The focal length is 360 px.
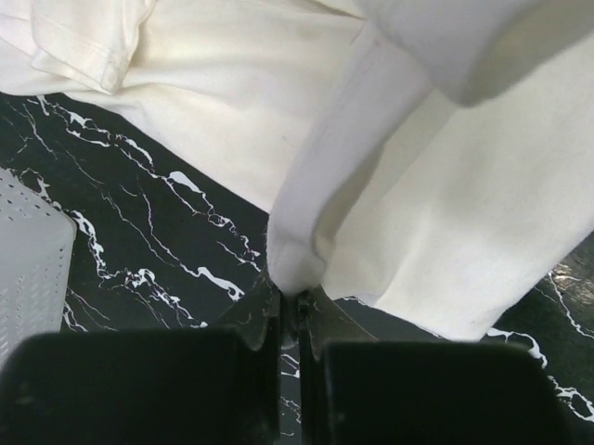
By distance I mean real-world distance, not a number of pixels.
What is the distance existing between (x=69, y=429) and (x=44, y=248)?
308 millimetres

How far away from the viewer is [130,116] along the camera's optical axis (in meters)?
0.226

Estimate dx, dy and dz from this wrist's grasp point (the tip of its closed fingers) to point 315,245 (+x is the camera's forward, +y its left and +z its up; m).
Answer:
(-0.016, -0.008, 0.012)

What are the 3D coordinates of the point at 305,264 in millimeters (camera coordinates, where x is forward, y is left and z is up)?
(132, -3, -14)

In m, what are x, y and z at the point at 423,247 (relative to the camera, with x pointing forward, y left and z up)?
(0.178, -0.062, -0.010)

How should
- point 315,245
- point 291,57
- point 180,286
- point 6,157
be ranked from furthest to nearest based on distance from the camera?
1. point 6,157
2. point 180,286
3. point 291,57
4. point 315,245

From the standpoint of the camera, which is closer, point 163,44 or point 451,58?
point 451,58

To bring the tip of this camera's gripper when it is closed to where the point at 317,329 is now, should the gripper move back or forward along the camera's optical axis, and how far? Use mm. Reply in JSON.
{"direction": "back", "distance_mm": 67}

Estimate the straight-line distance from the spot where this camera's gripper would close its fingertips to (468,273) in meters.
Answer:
0.088

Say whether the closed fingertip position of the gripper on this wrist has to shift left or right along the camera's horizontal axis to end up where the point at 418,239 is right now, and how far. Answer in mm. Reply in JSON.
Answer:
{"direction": "right", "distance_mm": 61}

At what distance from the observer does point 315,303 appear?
10.3 centimetres

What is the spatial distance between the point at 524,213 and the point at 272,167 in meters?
0.127

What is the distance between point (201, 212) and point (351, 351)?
22.5 cm

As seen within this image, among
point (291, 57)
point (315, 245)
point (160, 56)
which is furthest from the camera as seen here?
point (160, 56)

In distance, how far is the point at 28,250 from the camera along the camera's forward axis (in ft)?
0.868

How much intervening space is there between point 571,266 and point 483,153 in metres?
0.074

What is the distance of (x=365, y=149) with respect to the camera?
0.123 meters

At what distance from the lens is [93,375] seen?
1.25 inches

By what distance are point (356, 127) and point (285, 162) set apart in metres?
0.085

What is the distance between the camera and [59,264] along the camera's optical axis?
1.011 ft

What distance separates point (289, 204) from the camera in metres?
0.133

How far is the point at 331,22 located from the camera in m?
0.169

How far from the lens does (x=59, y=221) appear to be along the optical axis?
0.301 meters

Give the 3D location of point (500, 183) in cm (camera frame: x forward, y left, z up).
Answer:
(15.9, -9.0, 1.9)

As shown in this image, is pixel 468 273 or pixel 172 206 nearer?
pixel 468 273

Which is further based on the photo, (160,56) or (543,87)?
(160,56)

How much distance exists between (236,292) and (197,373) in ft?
0.750
